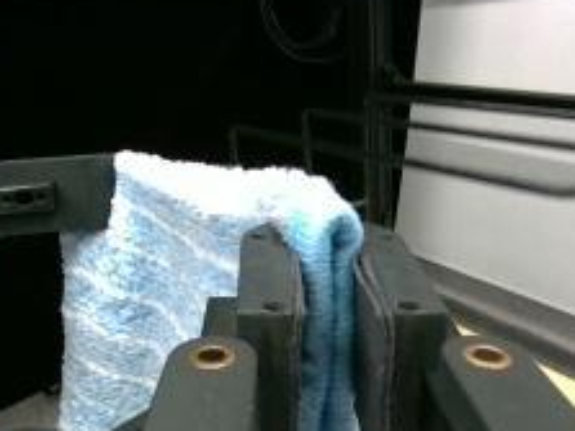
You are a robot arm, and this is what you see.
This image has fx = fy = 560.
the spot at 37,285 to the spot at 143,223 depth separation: 3.6ft
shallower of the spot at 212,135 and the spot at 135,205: the spot at 135,205
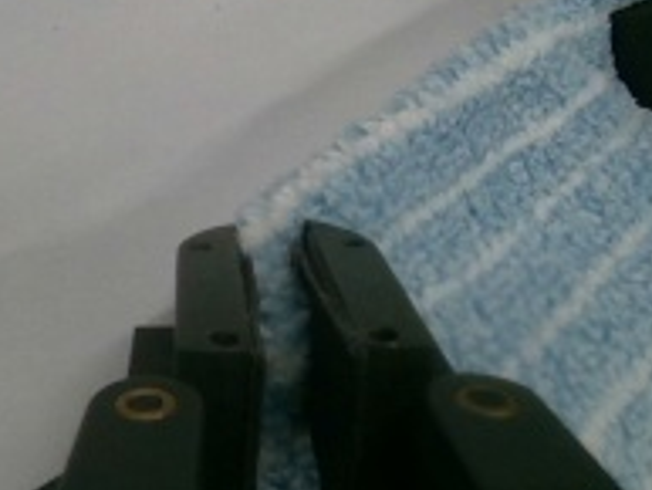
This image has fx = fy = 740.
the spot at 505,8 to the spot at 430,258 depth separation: 0.2ft
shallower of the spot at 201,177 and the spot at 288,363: the spot at 288,363
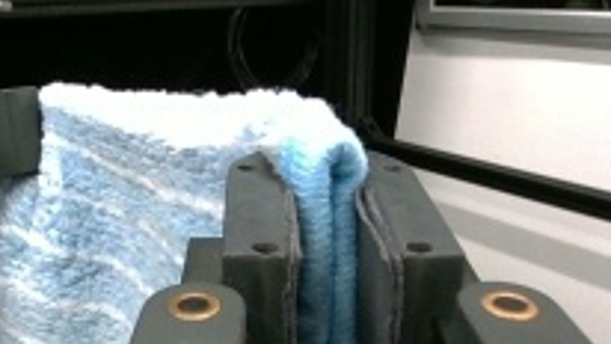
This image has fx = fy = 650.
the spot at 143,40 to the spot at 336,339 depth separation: 3.7ft
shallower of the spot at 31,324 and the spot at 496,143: the spot at 31,324
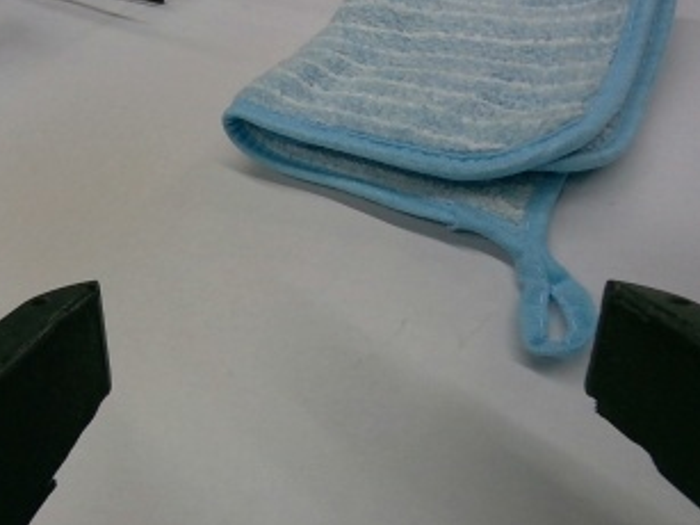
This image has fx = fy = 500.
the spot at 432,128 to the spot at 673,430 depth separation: 0.3ft
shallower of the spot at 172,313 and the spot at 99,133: the spot at 172,313
